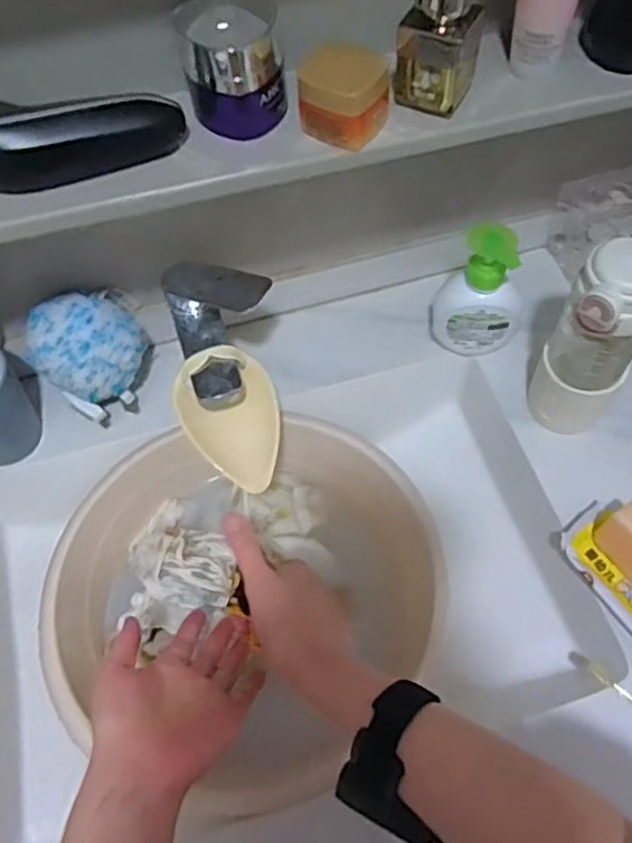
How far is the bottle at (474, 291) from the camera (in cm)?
65.4
